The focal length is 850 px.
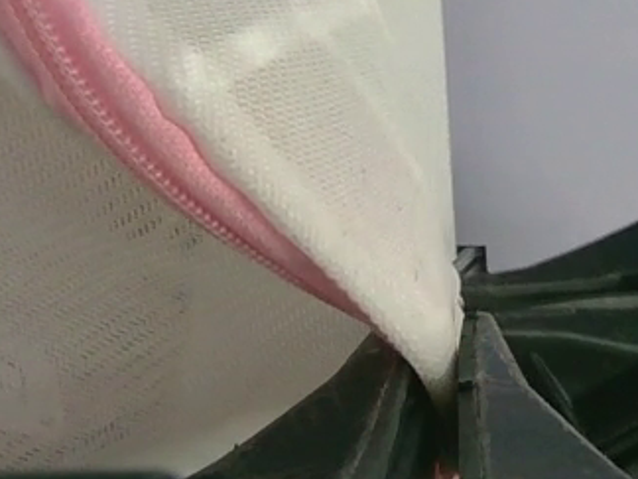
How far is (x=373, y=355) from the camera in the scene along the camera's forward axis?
0.117 metres

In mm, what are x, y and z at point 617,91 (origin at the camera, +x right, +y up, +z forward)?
(270, 134, 738)

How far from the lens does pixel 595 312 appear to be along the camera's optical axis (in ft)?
0.825

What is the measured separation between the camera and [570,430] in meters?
0.088

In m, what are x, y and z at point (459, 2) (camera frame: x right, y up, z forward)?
(0.132, 0.220, 0.781)

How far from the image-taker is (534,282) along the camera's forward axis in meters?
0.253

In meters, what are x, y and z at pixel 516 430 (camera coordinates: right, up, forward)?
(0.021, -0.020, 0.087)

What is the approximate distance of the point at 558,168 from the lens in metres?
0.784

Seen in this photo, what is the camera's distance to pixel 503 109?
2.597 ft

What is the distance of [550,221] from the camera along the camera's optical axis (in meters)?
0.805

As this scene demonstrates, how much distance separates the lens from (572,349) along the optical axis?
0.801 feet

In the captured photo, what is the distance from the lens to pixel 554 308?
252 mm
